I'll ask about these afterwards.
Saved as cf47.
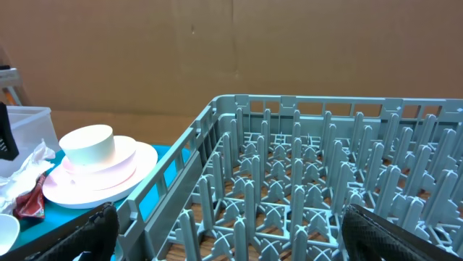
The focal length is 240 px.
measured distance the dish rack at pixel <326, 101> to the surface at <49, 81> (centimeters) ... 86.8
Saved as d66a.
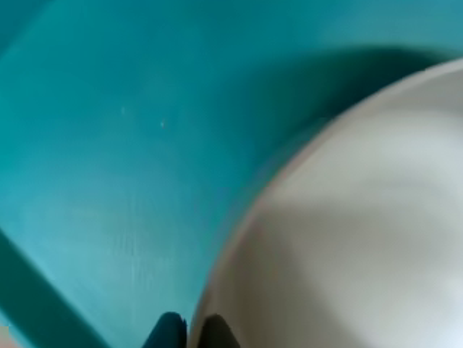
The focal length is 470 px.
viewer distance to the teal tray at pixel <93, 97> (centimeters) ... 14.6
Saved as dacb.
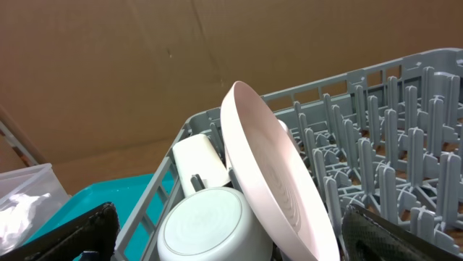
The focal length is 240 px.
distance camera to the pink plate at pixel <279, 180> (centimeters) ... 25.7
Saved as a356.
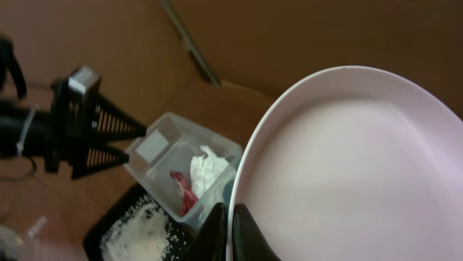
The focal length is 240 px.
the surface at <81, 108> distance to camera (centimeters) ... 25.2
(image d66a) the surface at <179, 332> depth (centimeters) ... 8.3
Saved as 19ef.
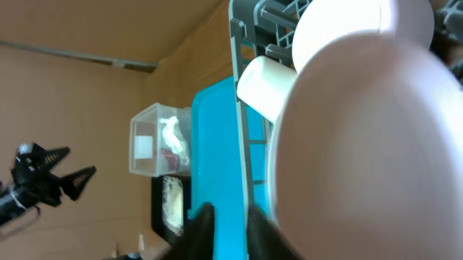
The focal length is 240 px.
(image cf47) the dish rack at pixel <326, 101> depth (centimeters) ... 46.4
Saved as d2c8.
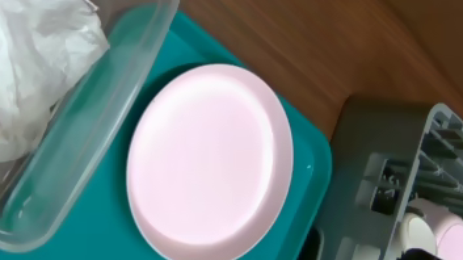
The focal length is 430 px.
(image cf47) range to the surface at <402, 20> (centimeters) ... 46.7
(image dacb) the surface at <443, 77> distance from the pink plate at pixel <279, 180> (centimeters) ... 33.9
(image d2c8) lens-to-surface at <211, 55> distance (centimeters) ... 39.8
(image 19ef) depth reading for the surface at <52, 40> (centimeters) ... 77.6
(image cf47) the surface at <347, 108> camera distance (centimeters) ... 57.3
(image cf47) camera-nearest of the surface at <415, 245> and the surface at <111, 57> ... surface at <415, 245>
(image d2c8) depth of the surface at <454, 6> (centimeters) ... 52.9
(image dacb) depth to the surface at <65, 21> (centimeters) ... 60.3
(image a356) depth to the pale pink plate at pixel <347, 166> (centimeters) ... 13.4
